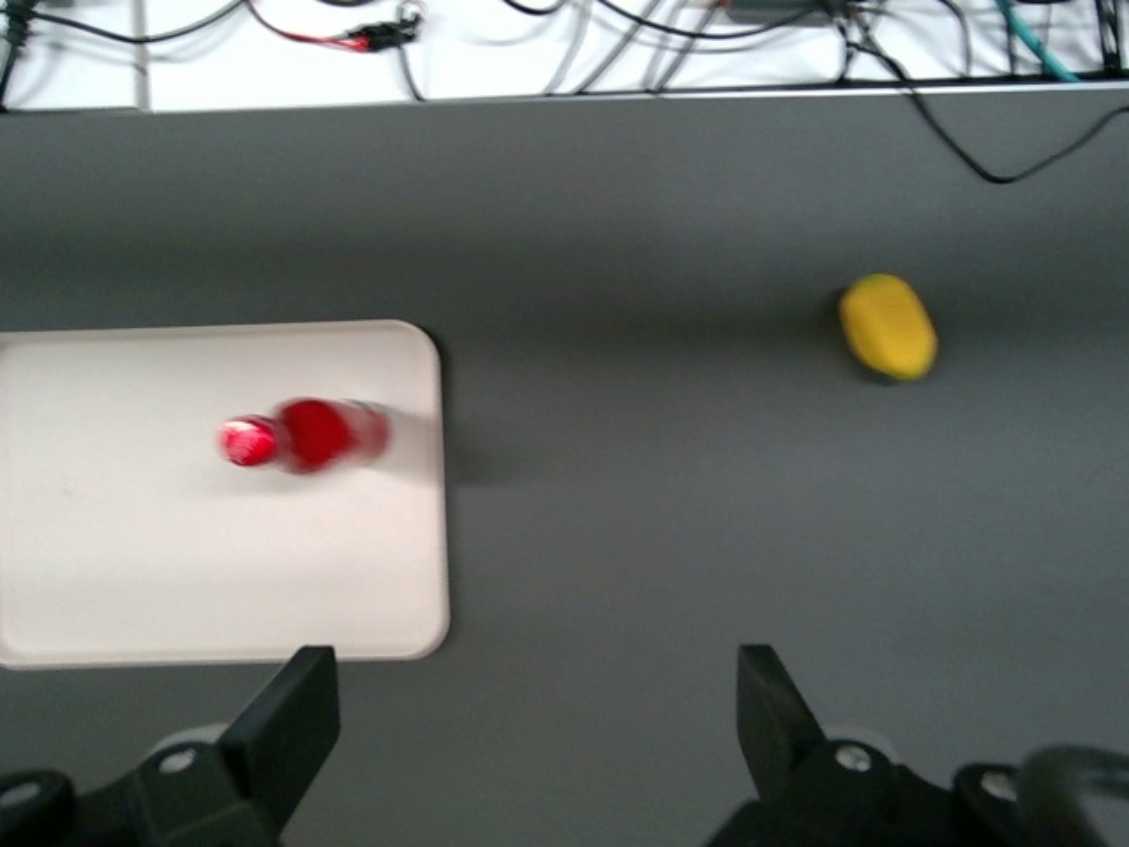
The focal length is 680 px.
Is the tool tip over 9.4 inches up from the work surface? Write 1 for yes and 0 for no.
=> 1
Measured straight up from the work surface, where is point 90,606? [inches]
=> 0.0 inches
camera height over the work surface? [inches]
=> 21.4 inches
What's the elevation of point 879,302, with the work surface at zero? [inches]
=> 1.8 inches
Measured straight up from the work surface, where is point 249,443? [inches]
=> 7.2 inches
